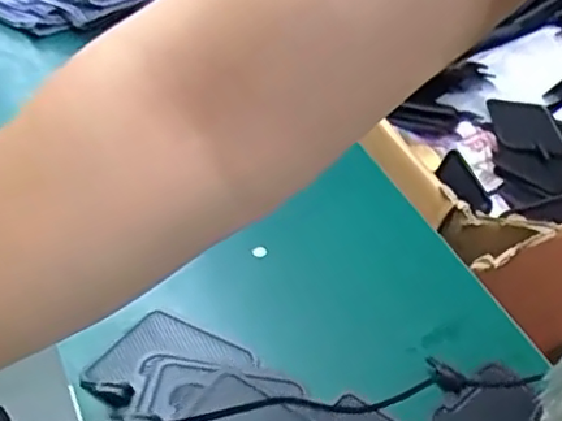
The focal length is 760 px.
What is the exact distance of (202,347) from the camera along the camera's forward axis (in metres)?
0.495

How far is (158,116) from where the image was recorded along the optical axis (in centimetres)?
24.9

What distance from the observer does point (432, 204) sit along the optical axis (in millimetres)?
650

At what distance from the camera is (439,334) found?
1.767 feet

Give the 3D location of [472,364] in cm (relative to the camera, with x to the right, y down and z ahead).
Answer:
(13.8, 11.1, 52.7)

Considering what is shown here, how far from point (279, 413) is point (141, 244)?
23.5 cm

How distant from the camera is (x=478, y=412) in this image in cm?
48.1

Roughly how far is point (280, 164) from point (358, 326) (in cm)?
29.4

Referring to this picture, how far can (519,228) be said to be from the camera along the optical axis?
24.58 inches

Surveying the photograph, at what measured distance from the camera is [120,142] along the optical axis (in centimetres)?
24.9

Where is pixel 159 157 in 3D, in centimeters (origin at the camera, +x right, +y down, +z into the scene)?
(-3.8, -1.6, 24.8)

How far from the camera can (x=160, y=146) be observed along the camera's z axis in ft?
0.811

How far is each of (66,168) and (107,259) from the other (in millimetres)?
35

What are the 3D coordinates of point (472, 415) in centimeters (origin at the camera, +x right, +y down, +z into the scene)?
(12.6, 13.5, 48.0)

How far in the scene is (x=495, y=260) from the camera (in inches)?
24.08
